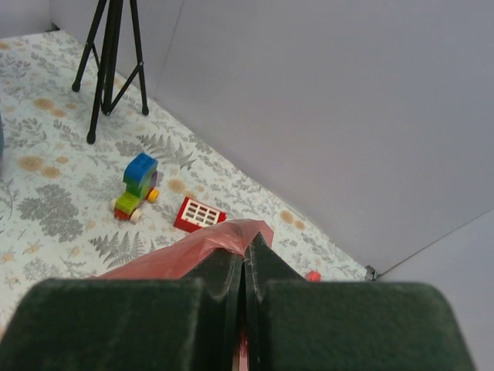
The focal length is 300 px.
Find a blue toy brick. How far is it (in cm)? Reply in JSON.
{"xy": [143, 165], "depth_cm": 54.0}
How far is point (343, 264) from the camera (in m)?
0.768
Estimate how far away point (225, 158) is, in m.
0.832
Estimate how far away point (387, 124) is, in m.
0.616
